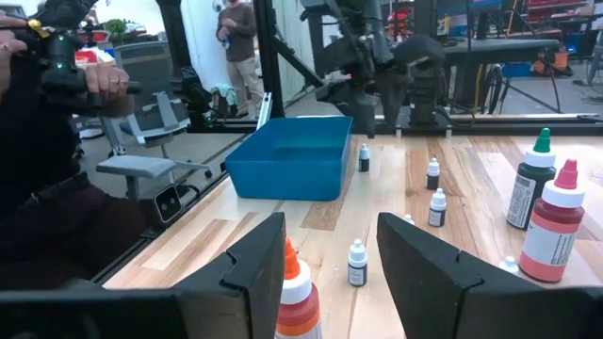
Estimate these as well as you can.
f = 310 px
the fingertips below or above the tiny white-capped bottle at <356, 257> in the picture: above
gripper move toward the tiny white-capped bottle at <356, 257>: right: 2 in, then down: 5 in, then forward: 6 in
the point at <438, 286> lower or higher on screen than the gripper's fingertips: lower
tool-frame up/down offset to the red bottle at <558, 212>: down: 3 in
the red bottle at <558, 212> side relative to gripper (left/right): right
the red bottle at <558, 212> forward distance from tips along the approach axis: 5 in
